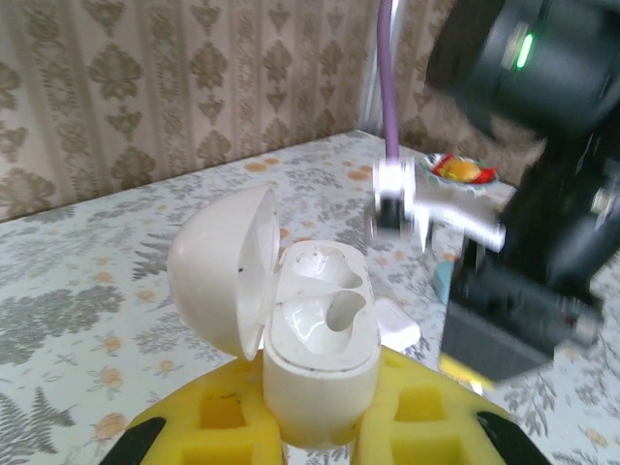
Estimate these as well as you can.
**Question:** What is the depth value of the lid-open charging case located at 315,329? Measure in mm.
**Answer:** 68 millimetres

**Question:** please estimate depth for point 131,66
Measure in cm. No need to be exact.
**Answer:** 51 centimetres

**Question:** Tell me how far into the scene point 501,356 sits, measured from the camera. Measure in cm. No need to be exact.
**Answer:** 20 centimetres

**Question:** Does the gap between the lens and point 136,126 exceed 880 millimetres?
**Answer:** no

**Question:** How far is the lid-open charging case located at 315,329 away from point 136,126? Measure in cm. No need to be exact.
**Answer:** 57 centimetres

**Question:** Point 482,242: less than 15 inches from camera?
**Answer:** yes

